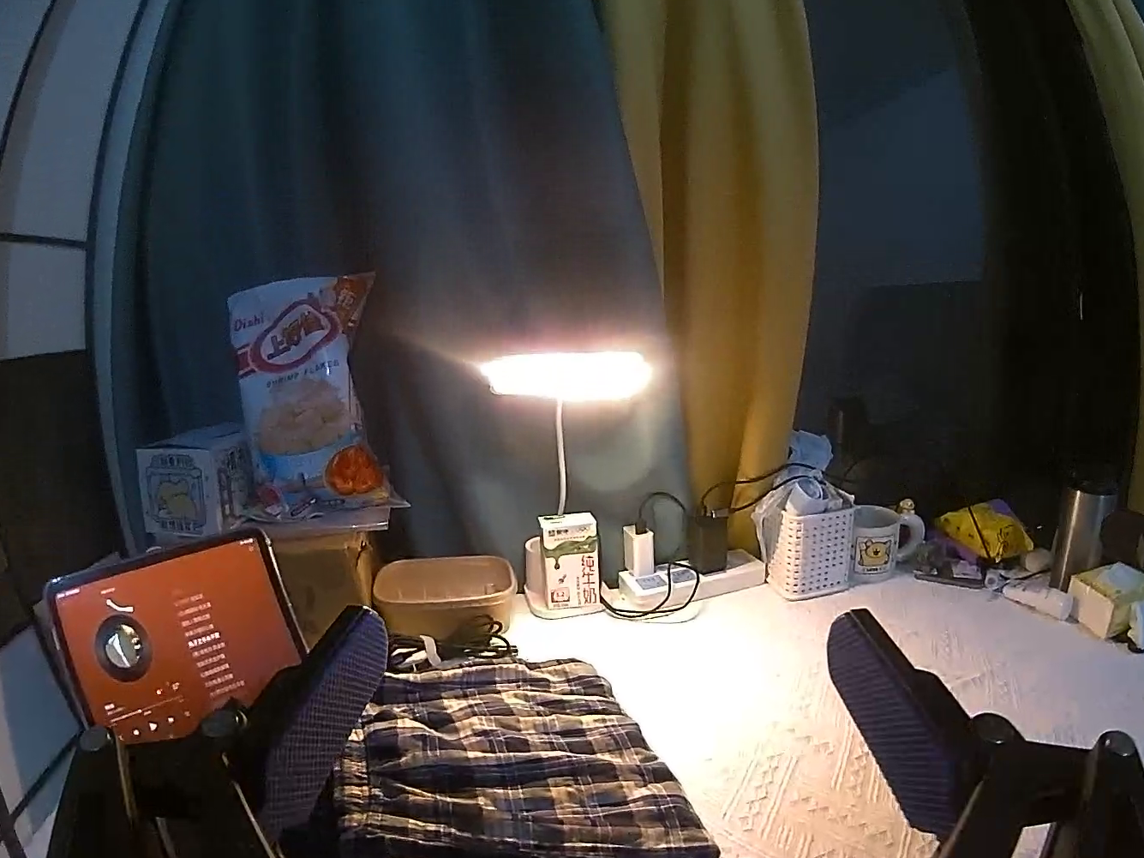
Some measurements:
[request] If this photo were flipped top-to-bottom, on which side would the red-screened tablet appear, right or left?
(A) right (B) left
[reply] B
[request] If a bug swapped left and right in a detector, which object would it wrongly call the left one, the lit white desk lamp or the red-screened tablet?
(A) the lit white desk lamp (B) the red-screened tablet
[reply] A
[request] Rotate this image 180 degrees: would the lit white desk lamp then appear lower than the red-screened tablet?
(A) no (B) yes
[reply] B
